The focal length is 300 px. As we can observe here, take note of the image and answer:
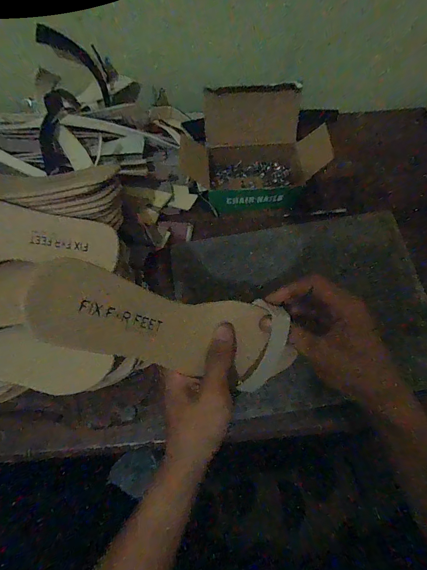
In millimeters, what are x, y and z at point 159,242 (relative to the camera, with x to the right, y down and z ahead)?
(-67, -52, 369)

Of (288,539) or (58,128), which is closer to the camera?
(288,539)

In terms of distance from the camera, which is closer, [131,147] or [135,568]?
[135,568]

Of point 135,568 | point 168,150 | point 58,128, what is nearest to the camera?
point 135,568

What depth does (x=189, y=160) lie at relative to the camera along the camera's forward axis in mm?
408

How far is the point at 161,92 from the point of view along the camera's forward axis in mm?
411

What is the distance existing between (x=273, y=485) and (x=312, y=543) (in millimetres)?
55

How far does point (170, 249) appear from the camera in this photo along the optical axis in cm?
37.1

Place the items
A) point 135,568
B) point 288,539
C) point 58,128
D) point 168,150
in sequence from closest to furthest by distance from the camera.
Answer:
point 135,568
point 288,539
point 58,128
point 168,150

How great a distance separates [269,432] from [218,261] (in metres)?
0.205

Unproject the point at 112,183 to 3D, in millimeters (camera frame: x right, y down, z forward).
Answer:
(-121, -121, 362)

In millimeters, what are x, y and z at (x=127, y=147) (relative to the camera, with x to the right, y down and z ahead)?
(-109, -174, 383)

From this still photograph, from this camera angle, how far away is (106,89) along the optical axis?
376 mm

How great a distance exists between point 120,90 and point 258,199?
0.233 metres

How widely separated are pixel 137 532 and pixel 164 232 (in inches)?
11.96

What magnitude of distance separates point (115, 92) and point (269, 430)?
0.460m

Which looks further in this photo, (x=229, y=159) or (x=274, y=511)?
(x=229, y=159)

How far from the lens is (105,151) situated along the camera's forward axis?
368mm

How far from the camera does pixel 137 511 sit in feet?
0.907

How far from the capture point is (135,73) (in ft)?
1.320

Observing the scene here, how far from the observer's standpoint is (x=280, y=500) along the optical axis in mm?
302

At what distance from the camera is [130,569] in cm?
24.8

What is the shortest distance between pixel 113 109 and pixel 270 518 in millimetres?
501
